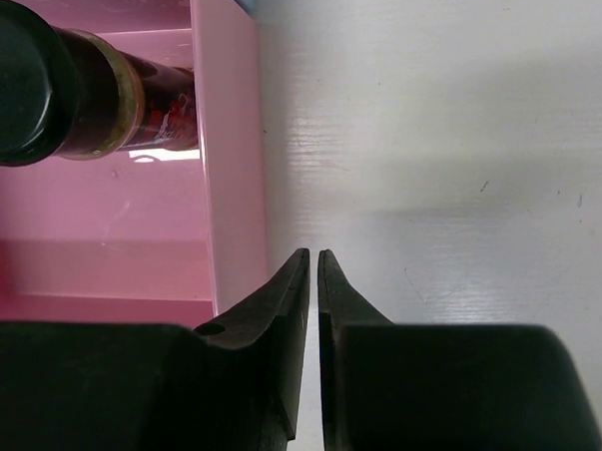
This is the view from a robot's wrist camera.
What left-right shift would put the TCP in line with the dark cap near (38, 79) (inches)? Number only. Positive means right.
-2.5

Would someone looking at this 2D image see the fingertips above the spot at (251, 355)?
yes

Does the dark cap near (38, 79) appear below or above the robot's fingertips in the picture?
above

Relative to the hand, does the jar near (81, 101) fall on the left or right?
left

